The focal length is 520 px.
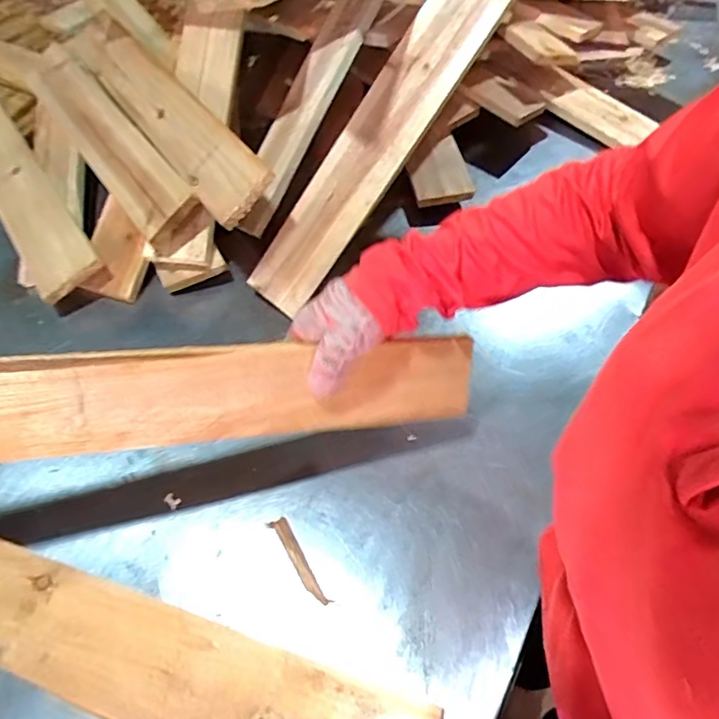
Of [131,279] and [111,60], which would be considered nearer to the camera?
[131,279]

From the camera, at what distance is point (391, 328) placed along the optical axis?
412 mm

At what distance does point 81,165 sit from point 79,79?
0.594 ft

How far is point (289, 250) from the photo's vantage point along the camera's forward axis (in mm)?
613

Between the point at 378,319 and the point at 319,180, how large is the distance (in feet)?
0.858

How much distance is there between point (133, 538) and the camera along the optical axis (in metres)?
0.489

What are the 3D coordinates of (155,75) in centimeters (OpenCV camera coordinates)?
(-26.5, -37.0, 67.3)

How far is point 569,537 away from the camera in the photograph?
27.4 cm

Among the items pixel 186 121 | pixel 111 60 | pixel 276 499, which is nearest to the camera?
pixel 276 499

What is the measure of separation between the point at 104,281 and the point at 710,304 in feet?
2.113

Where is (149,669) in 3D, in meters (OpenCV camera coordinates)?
(-0.149, 0.220, 0.367)

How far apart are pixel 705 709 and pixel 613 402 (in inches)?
4.53

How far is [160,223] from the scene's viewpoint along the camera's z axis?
1.958 feet

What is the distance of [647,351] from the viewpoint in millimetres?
207

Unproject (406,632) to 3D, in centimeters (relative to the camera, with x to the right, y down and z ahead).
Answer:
(4.0, 23.5, 44.5)

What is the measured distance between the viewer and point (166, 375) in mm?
394

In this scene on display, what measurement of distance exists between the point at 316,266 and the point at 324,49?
0.952 ft

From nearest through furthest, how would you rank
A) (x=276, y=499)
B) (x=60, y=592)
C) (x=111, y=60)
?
(x=60, y=592) < (x=276, y=499) < (x=111, y=60)

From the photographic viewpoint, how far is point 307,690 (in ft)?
1.121

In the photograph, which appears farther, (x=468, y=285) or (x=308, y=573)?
(x=308, y=573)

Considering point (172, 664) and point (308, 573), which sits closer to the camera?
point (172, 664)

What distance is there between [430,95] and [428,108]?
0.012 m

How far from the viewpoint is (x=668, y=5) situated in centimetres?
100.0
